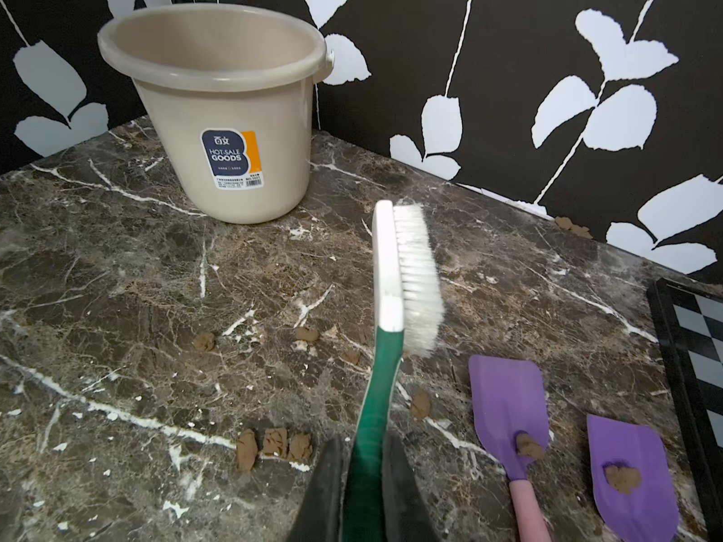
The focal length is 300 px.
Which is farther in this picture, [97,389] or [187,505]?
[97,389]

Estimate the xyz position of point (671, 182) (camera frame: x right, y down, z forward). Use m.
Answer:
(0.427, -0.114, 0.424)

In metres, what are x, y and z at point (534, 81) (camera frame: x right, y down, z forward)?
(0.241, -0.245, 0.430)

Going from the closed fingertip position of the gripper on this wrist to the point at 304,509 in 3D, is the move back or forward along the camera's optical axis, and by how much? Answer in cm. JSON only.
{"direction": "back", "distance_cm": 2.7}

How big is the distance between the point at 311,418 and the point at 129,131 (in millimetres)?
552

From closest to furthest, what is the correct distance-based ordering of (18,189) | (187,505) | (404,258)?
(404,258) → (187,505) → (18,189)

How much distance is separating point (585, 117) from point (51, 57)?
79.1 cm

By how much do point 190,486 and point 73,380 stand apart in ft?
0.48

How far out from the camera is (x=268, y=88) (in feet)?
0.90

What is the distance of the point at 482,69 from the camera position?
45.0 centimetres

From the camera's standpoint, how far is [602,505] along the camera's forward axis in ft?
0.81

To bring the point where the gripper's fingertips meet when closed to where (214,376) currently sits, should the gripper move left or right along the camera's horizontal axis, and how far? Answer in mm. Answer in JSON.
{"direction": "left", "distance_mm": 138}

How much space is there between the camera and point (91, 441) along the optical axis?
0.788 ft

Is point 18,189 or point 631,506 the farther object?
point 18,189

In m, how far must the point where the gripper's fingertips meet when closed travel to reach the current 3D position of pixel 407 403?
0.21

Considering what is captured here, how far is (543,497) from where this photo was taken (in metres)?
0.25

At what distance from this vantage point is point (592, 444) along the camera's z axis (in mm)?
270

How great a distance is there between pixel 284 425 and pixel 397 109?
19.52 inches

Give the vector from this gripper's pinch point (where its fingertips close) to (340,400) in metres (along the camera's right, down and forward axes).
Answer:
(-0.019, 0.061, 0.188)

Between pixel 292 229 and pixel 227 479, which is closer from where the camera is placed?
pixel 227 479

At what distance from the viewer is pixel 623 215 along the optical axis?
47.5 cm

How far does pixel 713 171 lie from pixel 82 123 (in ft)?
3.13

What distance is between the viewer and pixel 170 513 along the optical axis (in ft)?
0.72

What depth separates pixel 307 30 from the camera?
0.35 meters

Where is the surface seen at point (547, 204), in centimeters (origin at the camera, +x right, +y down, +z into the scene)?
(31.4, -10.4, 51.8)

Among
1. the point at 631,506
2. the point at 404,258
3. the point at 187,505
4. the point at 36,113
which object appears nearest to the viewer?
the point at 404,258

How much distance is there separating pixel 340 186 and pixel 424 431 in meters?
0.35
